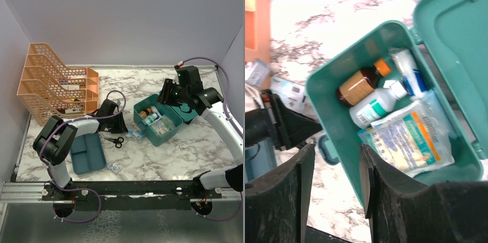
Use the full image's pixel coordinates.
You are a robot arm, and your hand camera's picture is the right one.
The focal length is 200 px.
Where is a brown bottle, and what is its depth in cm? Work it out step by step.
Position in the image: (357, 87)
Endpoints: (341, 101), (386, 63)
Apparent size = sqrt((386 - 341)^2 + (101 - 63)^2) = 59 px
Real size: about 9.8 cm
Depth = focal length * real size / apparent size = 200 * 9.8 / 59 = 33.2 cm
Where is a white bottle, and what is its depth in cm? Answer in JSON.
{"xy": [377, 105], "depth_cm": 32.8}
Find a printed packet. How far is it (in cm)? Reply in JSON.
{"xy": [413, 139], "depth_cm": 29.4}
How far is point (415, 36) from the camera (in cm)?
22.3
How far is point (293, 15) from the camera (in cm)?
42.2
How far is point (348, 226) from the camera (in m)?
0.431
